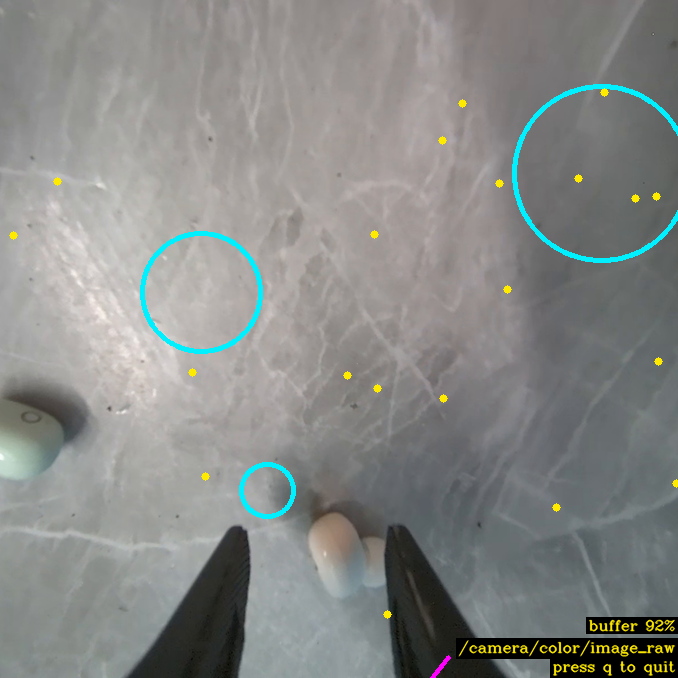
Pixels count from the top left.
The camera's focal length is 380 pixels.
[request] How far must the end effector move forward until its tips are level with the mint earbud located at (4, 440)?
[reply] About 0.6 centimetres.
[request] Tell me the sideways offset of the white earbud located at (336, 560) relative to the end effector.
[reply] 0.6 centimetres to the right.
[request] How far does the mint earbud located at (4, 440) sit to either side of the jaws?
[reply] 7.0 centimetres to the left.
